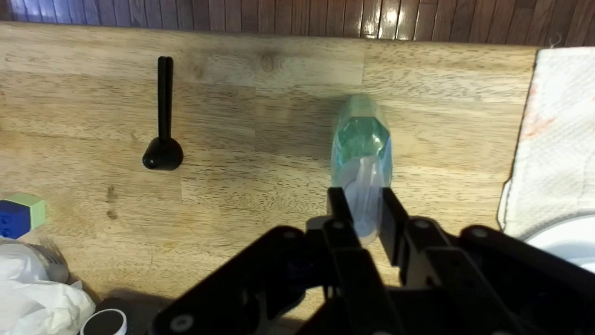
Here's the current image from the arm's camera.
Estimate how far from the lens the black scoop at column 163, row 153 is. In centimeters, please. Estimated at 33.4 centimetres.
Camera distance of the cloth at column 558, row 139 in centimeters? Approximately 29.9 centimetres.
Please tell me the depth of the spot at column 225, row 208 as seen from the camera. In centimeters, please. The depth is 36.9 centimetres.
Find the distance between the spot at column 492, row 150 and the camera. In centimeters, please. About 31.1 centimetres from the camera.
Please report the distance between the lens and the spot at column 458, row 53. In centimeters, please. It's 29.0 centimetres away.
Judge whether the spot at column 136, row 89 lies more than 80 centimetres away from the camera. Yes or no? No
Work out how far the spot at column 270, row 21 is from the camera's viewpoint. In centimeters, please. Approximately 114.8 centimetres.
